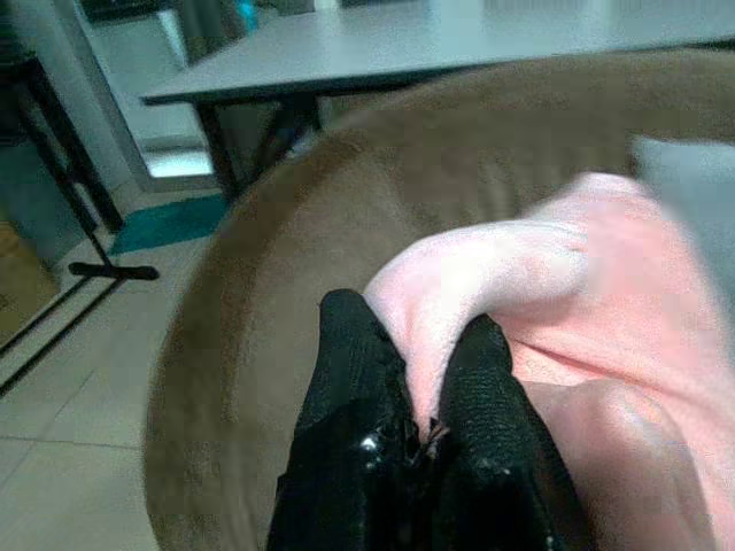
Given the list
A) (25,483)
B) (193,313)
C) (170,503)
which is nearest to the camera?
(170,503)

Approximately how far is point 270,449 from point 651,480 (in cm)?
31.6

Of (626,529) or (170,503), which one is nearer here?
(626,529)

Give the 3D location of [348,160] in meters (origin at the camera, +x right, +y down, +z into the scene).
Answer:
(-0.021, -0.107, 0.451)

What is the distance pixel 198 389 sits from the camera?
339 millimetres

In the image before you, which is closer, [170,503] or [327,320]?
[327,320]

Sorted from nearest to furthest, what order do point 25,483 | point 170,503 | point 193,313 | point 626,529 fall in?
point 626,529 → point 170,503 → point 193,313 → point 25,483

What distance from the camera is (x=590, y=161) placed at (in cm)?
45.9

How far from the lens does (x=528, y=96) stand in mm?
473

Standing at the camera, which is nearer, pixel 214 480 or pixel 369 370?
pixel 369 370

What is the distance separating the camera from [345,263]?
0.415 meters

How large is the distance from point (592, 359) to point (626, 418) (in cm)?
4.6

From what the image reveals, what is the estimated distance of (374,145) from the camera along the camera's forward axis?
0.459 metres

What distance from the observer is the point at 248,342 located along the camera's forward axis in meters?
0.355

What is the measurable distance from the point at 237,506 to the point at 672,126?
1.660 feet

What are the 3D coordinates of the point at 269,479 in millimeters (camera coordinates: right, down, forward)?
(-72, 150, 335)

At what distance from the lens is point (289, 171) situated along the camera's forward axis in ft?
1.488

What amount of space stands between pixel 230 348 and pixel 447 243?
0.300m

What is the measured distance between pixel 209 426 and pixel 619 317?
292 millimetres

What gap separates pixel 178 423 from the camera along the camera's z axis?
332mm

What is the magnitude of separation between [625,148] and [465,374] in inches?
18.69

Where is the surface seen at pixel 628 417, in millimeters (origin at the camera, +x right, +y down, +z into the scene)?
(36, 20, 65)

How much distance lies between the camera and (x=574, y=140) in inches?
18.14
